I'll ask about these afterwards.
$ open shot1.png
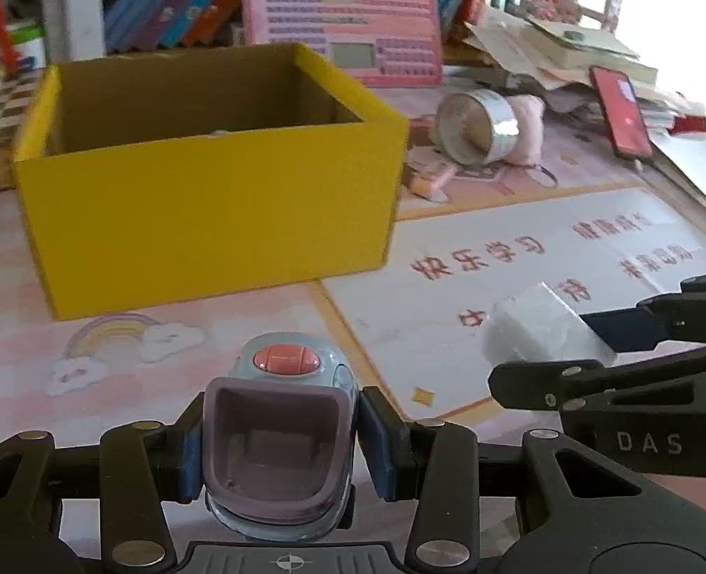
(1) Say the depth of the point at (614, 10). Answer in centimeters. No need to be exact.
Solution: 83
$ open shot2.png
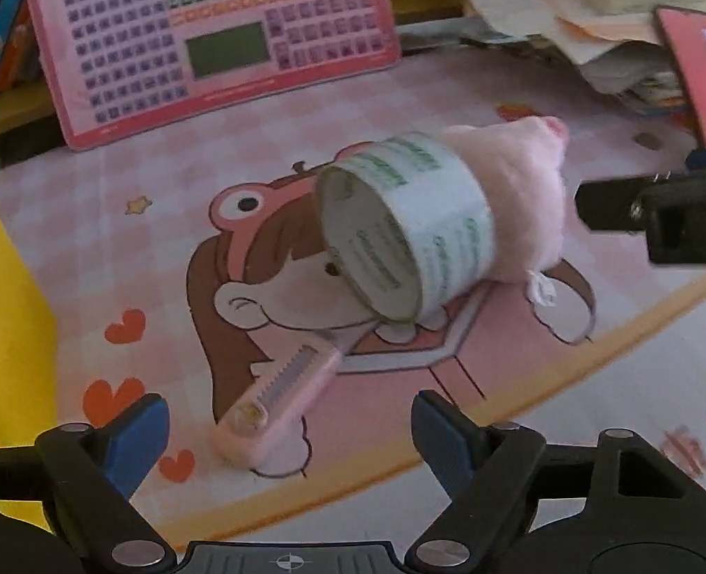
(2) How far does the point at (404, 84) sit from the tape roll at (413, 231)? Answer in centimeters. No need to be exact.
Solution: 28
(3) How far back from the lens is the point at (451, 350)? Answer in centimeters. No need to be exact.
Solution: 25
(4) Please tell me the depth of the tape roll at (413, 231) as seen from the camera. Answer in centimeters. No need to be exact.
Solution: 20
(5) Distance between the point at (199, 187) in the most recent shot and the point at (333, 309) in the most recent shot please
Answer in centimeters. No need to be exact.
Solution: 15
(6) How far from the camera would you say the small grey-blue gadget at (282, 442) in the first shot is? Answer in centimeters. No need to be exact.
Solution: 12
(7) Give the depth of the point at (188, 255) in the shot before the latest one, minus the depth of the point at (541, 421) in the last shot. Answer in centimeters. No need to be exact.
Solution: 9
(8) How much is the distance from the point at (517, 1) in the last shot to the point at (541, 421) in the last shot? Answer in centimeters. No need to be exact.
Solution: 34
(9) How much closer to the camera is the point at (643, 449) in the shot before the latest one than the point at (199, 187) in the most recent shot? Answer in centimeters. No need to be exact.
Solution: 23
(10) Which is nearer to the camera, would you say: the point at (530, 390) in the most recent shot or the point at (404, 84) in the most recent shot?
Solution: point at (530, 390) in the most recent shot
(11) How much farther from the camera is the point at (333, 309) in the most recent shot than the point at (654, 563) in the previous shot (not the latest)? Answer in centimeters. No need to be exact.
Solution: 21
